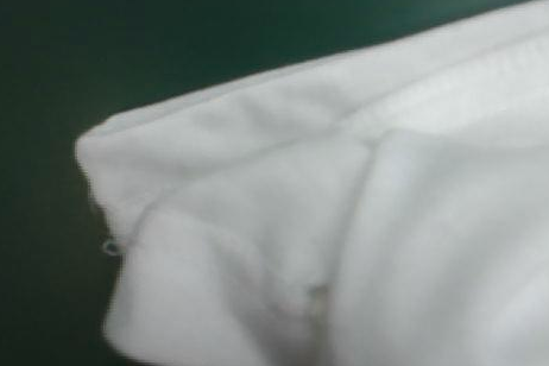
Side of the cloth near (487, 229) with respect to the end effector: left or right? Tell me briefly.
Right for the cloth near (487, 229).
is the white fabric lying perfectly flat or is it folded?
folded and creased
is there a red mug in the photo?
no, there isn't
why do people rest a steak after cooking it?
resting lets the juices settle so less of them run out when you cut it.
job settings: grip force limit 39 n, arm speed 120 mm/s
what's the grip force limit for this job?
the grip force limit is 39 n.
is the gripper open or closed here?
can't tell, no gripper is visible
